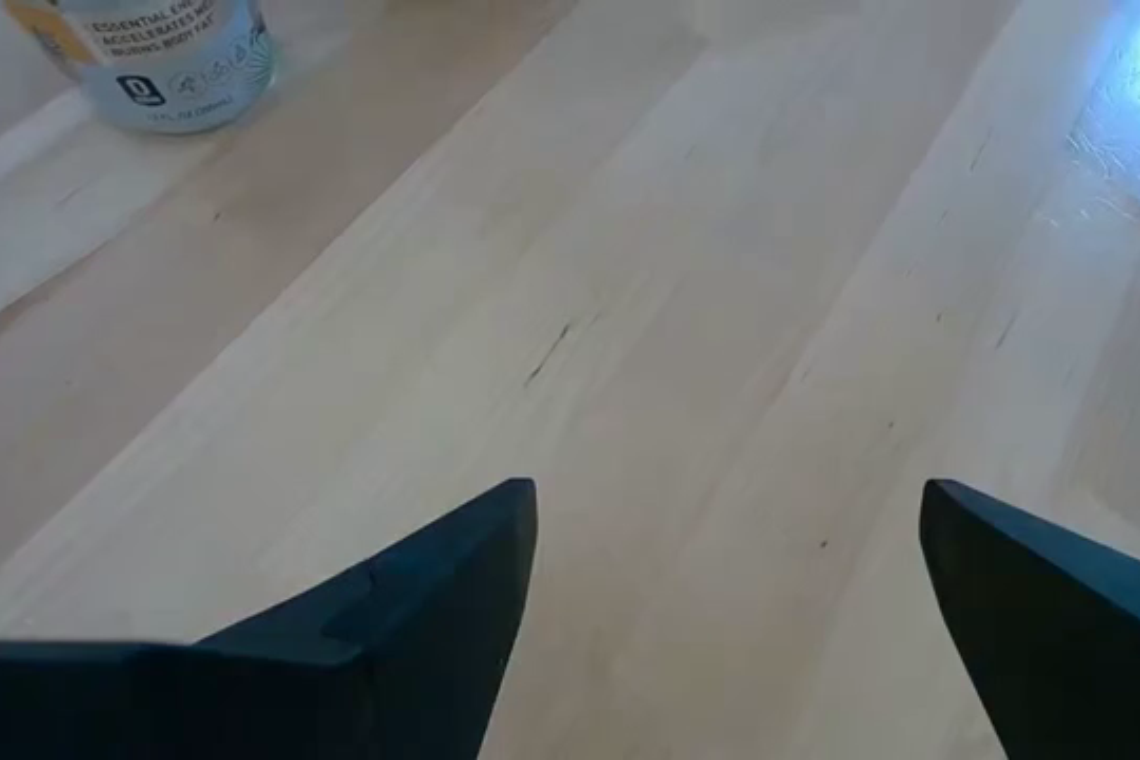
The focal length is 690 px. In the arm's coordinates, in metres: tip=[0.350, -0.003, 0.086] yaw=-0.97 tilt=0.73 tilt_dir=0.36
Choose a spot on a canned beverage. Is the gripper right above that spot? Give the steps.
Canned beverage: at (165, 60)
Going straight down, the gripper lands at: (629, 567)
Gap right in the picture ≈ -0.135 m
Gap up in the picture ≈ 0.127 m
Picture right, in the arm's axes = (cos(yaw), sin(yaw)) = (cos(-0.97), sin(-0.97)) = (0.565, -0.825)
Picture up, in the arm's axes = (-sin(yaw), cos(yaw)) = (0.825, 0.565)
Move = gap right × picture right + gap up × picture up = -0.135 × (0.565, -0.825) + 0.127 × (0.825, 0.565) = (0.028, 0.183) m
Goal = tip + move = (0.350, -0.003) + (0.028, 0.183) = (0.378, 0.180) m
Length of the move = √(0.028² + 0.183²) = 0.185 m
Lined up (within 0.02 m)? 0.185 ≥ 0.02, so no
